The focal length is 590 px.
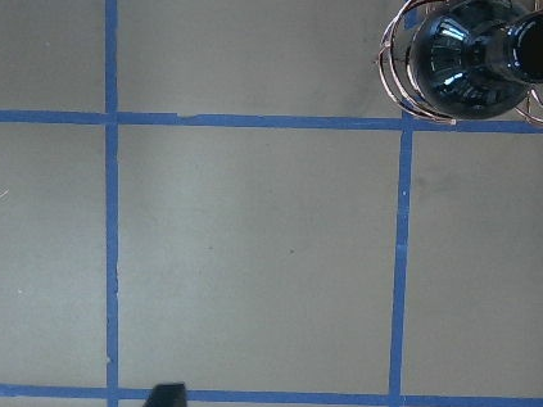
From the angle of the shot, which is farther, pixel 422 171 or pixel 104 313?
pixel 104 313

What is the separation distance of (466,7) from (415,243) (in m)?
0.234

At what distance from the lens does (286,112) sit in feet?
1.599

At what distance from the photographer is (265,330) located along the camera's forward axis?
1.703ft

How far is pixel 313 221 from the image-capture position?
0.500 metres

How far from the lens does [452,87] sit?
0.310 metres

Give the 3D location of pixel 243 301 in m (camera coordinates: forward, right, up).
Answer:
(0.517, -0.024, -0.083)

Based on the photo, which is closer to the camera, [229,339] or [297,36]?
[297,36]

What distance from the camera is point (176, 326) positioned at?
0.525 metres

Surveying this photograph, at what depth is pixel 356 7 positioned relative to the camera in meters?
0.469

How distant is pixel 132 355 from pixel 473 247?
1.004 feet

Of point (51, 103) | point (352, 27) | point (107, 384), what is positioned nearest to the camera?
point (352, 27)

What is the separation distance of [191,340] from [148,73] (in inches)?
9.03

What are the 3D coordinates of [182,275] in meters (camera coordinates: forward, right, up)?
(0.517, -0.075, -0.061)

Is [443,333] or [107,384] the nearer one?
[443,333]

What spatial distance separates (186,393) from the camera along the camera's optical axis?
0.535 meters

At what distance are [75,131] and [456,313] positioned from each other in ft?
1.167

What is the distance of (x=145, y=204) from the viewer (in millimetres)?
510

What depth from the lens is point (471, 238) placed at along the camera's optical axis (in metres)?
0.490

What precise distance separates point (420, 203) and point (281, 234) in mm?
120

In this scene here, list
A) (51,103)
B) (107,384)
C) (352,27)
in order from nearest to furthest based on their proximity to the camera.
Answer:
(352,27) < (51,103) < (107,384)

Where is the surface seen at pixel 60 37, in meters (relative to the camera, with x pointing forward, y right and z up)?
(0.494, -0.171, 0.135)

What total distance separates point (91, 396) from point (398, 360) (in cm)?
26.9
